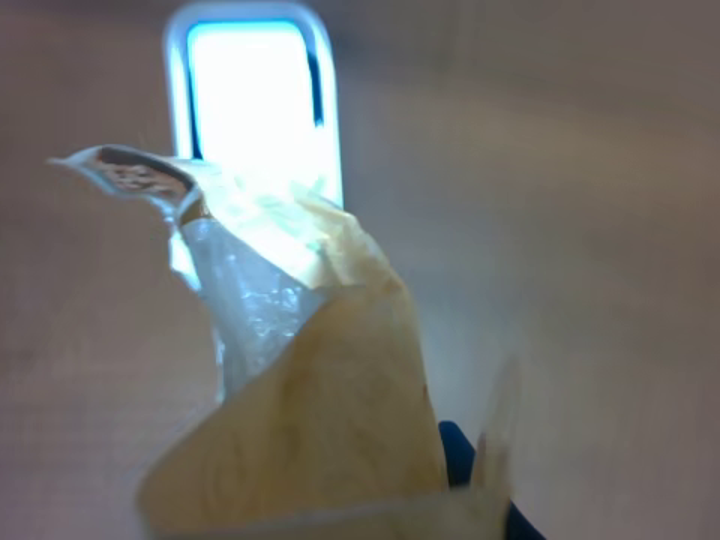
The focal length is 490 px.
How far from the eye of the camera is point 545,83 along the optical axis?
1.188 ft

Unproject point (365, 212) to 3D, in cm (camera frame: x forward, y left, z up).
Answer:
(34.1, -0.4, 4.0)

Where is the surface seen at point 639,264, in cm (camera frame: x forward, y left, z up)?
(33.8, -20.1, 0.4)

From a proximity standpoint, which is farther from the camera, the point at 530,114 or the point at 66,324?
the point at 530,114

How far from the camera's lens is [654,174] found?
360mm

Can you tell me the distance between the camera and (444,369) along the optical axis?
31.2cm

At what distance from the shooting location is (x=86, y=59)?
1.201 feet

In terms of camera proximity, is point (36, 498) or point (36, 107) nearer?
point (36, 498)

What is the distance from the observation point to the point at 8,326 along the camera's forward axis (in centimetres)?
30.9

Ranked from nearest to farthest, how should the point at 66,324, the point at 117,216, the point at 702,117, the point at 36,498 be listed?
1. the point at 36,498
2. the point at 66,324
3. the point at 117,216
4. the point at 702,117

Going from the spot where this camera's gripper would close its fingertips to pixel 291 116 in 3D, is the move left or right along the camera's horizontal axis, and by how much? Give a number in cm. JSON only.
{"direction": "left", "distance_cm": 4.2}

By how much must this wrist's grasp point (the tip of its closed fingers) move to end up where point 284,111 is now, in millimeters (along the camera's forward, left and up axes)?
(175, 46, 122)

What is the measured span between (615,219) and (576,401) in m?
0.14

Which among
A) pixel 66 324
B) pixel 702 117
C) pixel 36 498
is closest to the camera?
pixel 36 498

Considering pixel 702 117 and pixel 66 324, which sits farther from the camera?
pixel 702 117

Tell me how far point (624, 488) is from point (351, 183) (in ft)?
0.88

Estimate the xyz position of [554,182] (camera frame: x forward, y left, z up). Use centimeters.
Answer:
(35.4, -14.5, 6.5)

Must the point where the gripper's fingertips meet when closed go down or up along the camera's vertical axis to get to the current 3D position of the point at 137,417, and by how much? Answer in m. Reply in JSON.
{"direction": "down", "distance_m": 0.054}

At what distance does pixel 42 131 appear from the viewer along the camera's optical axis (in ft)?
1.14

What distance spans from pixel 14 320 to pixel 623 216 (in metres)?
0.42

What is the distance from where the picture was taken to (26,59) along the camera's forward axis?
0.36 metres

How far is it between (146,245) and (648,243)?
1.155 feet

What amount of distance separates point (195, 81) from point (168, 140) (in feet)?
0.32

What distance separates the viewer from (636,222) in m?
0.35

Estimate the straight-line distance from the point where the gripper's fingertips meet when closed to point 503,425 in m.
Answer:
0.23

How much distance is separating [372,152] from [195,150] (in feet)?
0.44

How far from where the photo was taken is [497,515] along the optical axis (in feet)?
0.20
